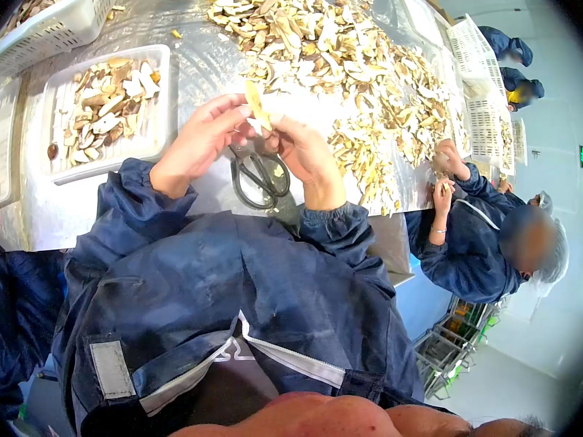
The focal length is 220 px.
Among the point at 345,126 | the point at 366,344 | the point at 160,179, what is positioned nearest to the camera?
the point at 366,344

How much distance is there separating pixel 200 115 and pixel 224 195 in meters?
0.157

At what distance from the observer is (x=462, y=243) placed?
1.973 ft

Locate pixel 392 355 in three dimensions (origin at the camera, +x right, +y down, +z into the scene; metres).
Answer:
(0.104, 0.139, 0.180)

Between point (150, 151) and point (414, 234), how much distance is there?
917 mm

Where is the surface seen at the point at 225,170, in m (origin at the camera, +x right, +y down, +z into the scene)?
(-0.113, -0.082, 0.366)

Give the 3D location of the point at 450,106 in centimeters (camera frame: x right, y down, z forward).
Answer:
(65.9, -46.4, 66.2)

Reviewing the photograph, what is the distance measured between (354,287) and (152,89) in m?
0.419

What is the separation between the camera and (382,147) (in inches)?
19.76

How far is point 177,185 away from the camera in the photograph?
0.857 ft

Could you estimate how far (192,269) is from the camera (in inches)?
7.18

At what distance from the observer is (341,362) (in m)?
0.150

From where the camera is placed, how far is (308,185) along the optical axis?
34.4 cm

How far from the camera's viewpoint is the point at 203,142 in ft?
0.814

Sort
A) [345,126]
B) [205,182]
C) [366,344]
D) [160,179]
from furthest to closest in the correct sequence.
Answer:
[345,126] → [205,182] → [160,179] → [366,344]

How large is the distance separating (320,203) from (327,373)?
253 millimetres

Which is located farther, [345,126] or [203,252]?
[345,126]

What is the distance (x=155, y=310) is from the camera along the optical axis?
14.7 centimetres

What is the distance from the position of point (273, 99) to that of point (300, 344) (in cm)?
39.2

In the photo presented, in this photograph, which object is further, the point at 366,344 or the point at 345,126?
the point at 345,126

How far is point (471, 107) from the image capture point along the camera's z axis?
28.57 inches

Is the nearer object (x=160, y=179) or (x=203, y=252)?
(x=203, y=252)

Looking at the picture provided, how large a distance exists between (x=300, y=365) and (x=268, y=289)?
6.9 centimetres
